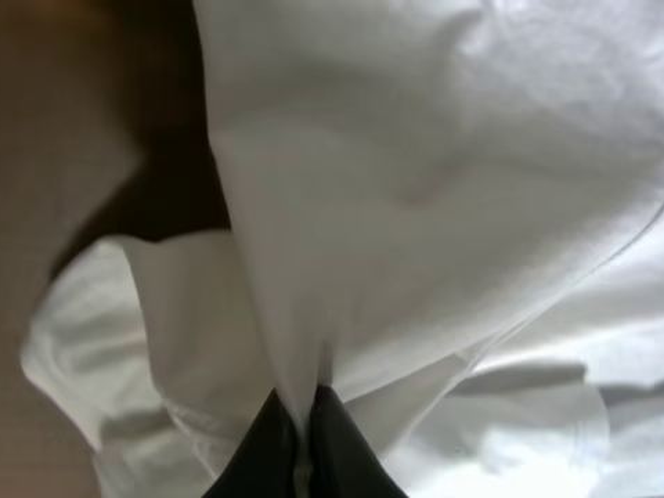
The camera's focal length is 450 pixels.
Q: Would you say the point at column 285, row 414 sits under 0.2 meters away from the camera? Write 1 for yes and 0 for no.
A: 1
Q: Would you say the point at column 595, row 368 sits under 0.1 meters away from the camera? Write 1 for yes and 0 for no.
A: 0
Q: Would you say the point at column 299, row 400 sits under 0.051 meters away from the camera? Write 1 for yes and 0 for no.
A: 0
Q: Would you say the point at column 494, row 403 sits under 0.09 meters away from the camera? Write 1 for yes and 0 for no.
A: 0
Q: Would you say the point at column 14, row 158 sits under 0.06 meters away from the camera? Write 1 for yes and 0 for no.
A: 0
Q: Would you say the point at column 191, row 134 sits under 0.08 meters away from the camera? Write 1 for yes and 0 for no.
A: 0
